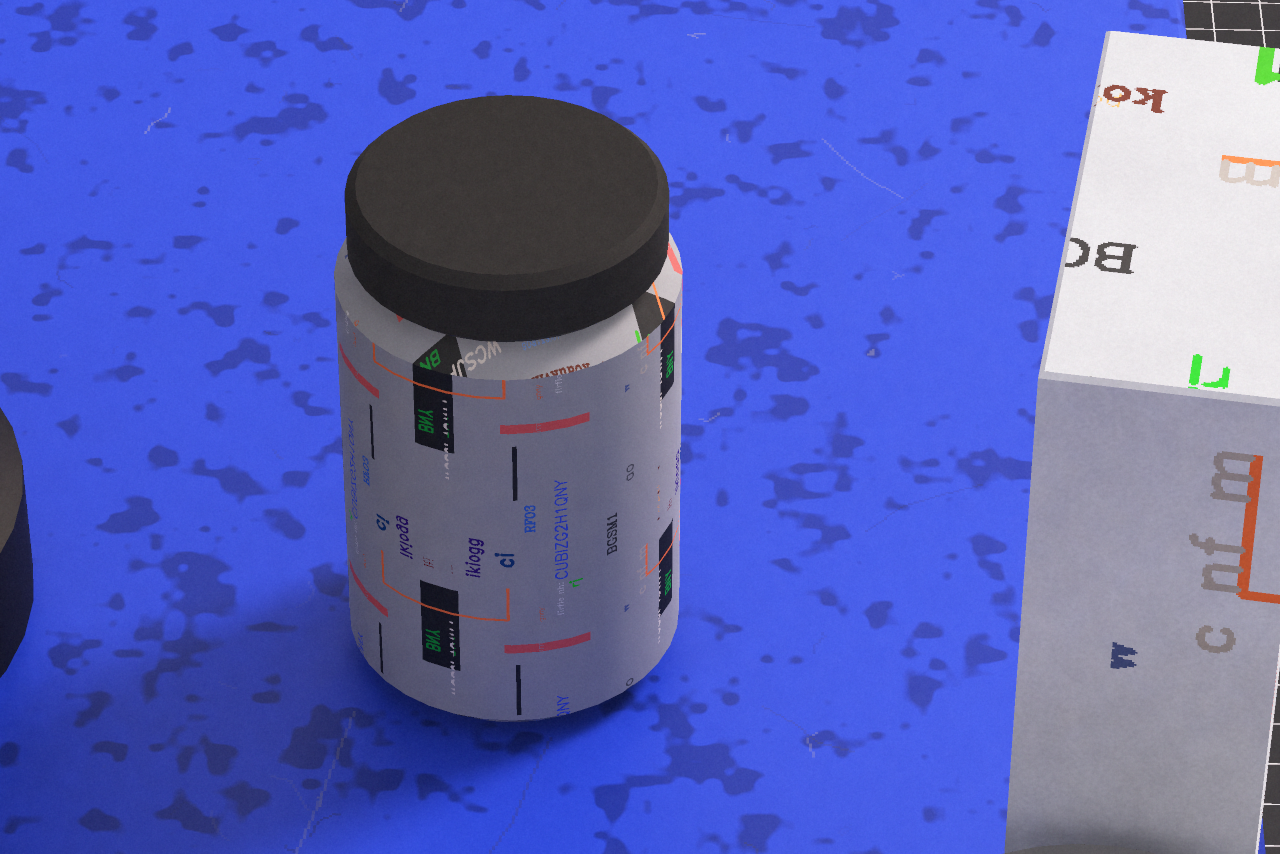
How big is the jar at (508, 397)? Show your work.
Real size ≈ 11.8 cm
Edge pixels: (508, 95), (508, 721)
Size in the image = 721 - 95 = 626 px
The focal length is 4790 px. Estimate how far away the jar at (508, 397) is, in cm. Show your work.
Distance = focal length × real size / size in the image = 4790 × 11.8 / 626 = 90.3 cm
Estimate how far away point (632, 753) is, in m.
0.901
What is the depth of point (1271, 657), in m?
0.715
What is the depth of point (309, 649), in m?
0.923
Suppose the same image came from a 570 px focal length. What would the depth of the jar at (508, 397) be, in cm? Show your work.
Distance = focal length × real size / size in the image = 570 × 11.8 / 626 = 10.7 cm
